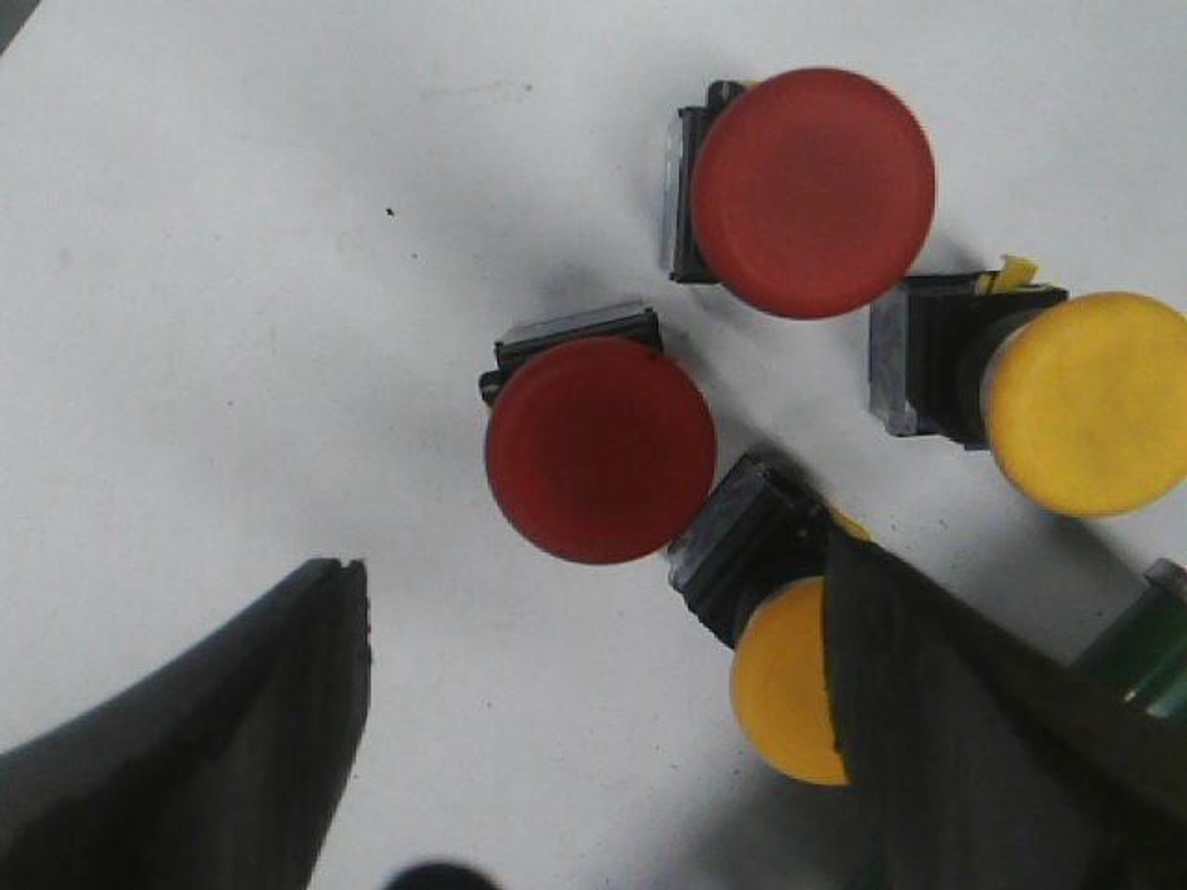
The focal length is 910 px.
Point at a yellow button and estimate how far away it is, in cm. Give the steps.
Location: (1085, 397)
Opposite edges: (1085, 297), (1085, 516)
Span in pixels = 516 - 297 = 219 px
Physical span: about 3.7 cm
Depth = focal length * physical span / span in pixels = 910 * 3.7 / 219 = 15.4 cm
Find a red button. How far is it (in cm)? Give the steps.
Location: (813, 175)
Opposite edges: (812, 69), (812, 316)
Span in pixels = 316 - 69 = 247 px
Physical span: about 3.7 cm
Depth = focal length * physical span / span in pixels = 910 * 3.7 / 247 = 13.6 cm
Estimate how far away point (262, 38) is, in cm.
20.1
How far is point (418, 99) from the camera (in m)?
0.205
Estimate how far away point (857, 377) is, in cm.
22.5
